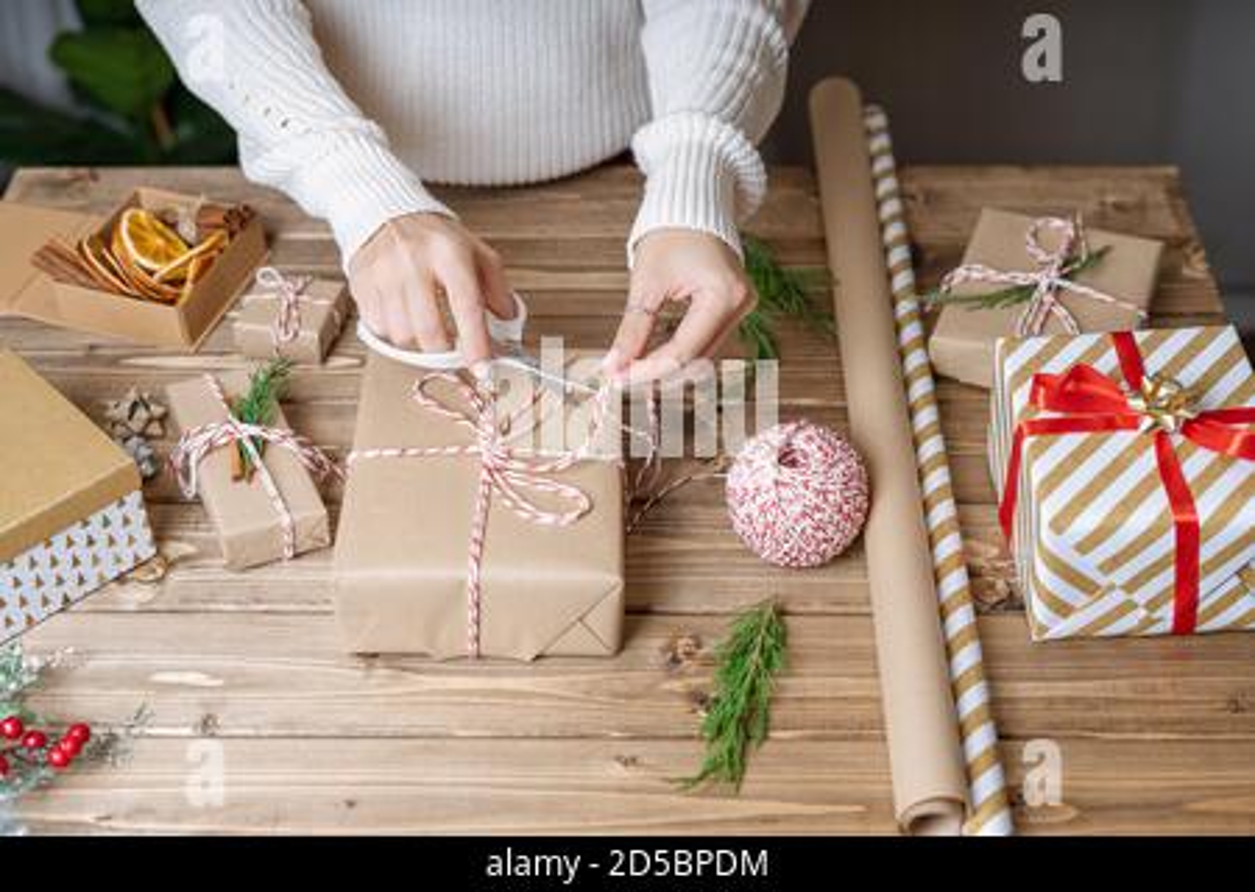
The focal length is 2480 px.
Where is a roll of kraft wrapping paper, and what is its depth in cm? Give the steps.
Position in the image: (891, 480)
Edge pixels: (835, 79), (935, 832)
Size in pixels = √((935 - 835)² + (832 - 79)²) = 760 px
Real size ≈ 47.6 cm
Distance = focal length · real size / size in pixels = 2480 · 47.6 / 760 = 155.3 cm
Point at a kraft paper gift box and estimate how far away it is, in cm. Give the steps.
Position in the image: (436, 542)
Edge pixels: (350, 466), (620, 636)
Size in pixels = √((620 - 350)² + (636 - 466)²) = 319 px
Real size ≈ 19.1 cm
Distance = focal length · real size / size in pixels = 2480 · 19.1 / 319 = 148.5 cm
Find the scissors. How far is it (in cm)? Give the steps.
Position in the image: (503, 349)
Edge pixels: (358, 335), (595, 388)
Size in pixels = √((595 - 358)² + (388 - 335)²) = 243 px
Real size ≈ 15.8 cm
Distance = focal length · real size / size in pixels = 2480 · 15.8 / 243 = 161.3 cm
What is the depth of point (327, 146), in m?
1.628
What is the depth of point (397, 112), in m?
1.757
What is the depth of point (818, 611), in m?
1.537
